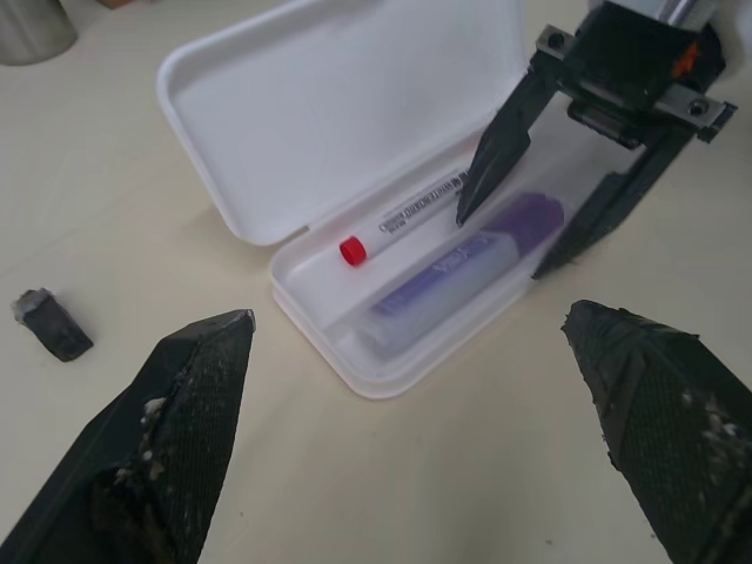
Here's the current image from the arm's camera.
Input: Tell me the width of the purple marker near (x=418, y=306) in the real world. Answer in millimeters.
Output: 23 mm
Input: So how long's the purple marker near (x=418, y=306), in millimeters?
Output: 115 mm
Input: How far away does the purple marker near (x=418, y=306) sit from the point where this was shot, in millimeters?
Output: 213 mm
